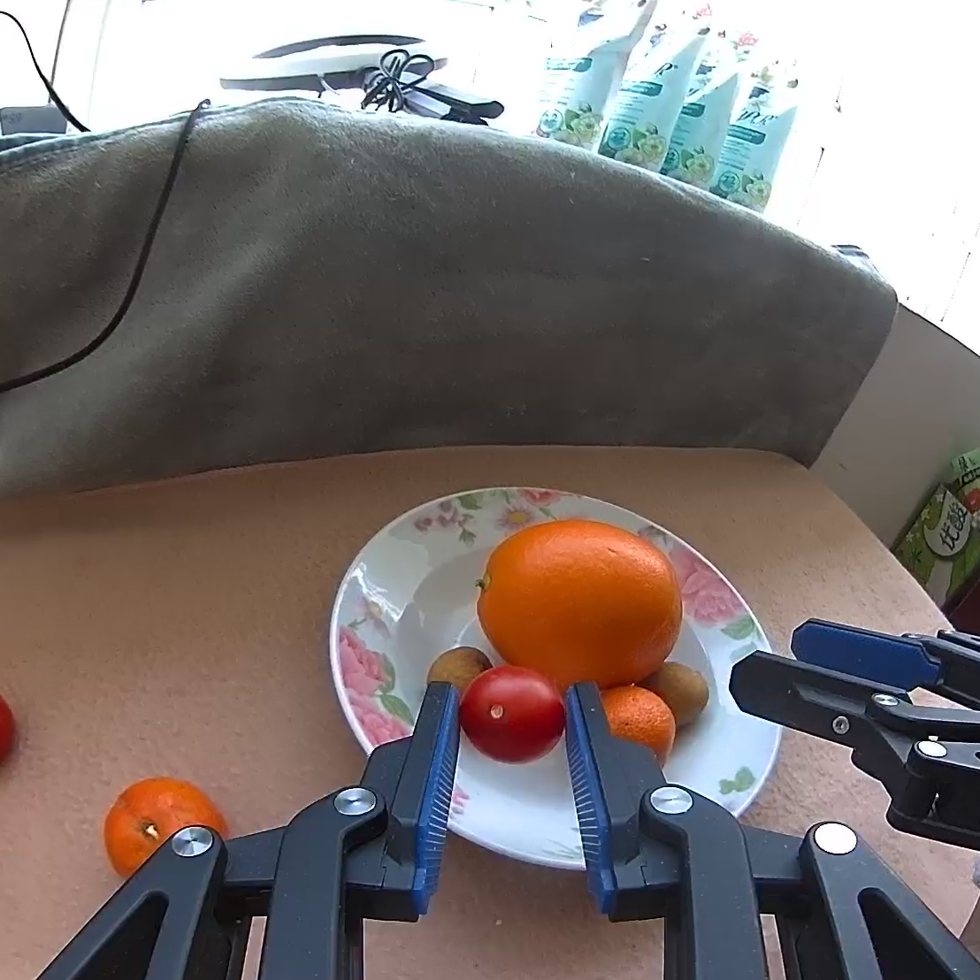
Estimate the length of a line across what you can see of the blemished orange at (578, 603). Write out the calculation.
Actual size ≈ 7.2 cm
Edge pixels: (477, 606), (680, 602)
Apparent size = √((680 - 477)² + (606 - 602)²) = 203 px
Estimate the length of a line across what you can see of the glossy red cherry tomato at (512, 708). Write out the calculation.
Actual size ≈ 2.1 cm
Edge pixels: (512, 666), (512, 761)
Apparent size = 761 - 666 = 95 px
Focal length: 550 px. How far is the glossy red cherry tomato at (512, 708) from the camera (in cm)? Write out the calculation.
Distance from the camera = focal length × actual size / apparent size = 550 × 2.1 / 95 = 12.2 cm
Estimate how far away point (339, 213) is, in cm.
18.0
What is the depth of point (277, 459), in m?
0.252
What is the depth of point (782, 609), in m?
0.283
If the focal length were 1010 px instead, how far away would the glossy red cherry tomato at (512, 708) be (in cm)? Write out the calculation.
Distance from the camera = focal length × actual size / apparent size = 1010 × 2.1 / 95 = 22.3 cm
